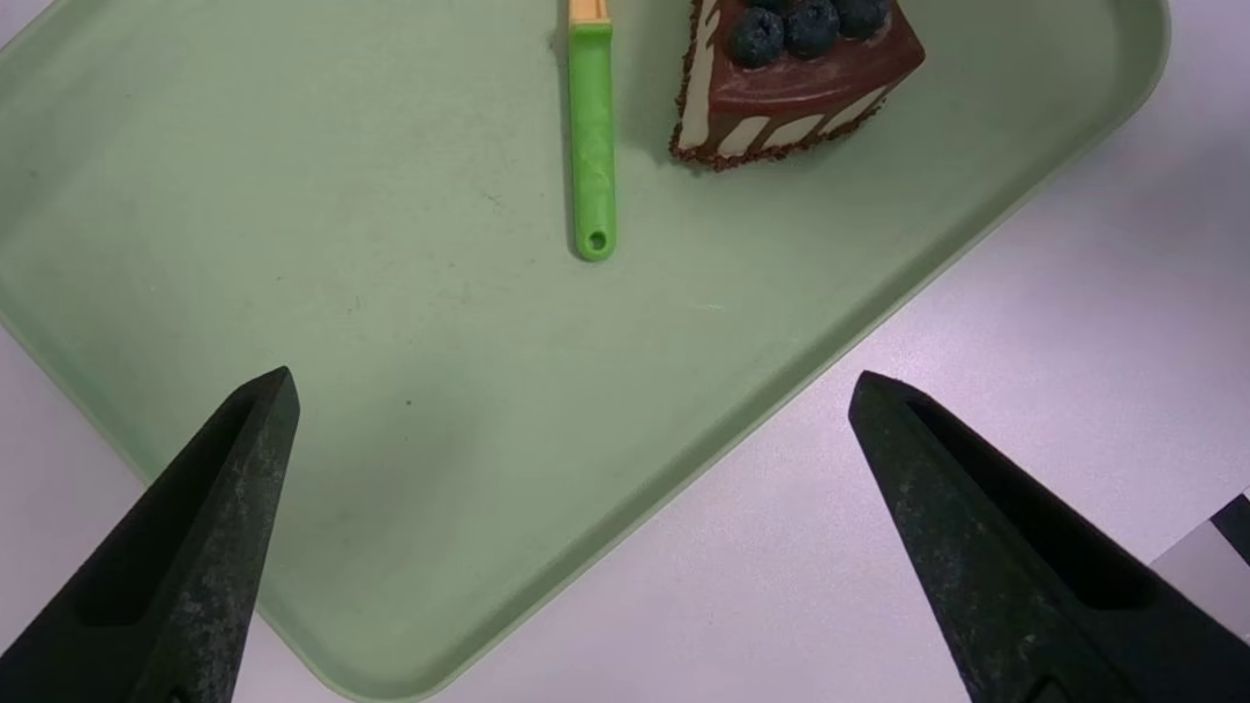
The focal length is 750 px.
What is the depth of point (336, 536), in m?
0.275
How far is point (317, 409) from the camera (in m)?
0.272
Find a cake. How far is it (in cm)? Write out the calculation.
Pixel: (794, 61)
Edges: (682, 85), (896, 85)
Size in pixels = 896 − 682 = 214 px
True size ≈ 6.4 cm
Distance from the camera = focal length × true size ÷ size in pixels = 750 × 6.4 ÷ 214 = 22.4 cm
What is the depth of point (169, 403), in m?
0.272
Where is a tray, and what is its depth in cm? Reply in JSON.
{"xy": [240, 182], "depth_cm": 26.6}
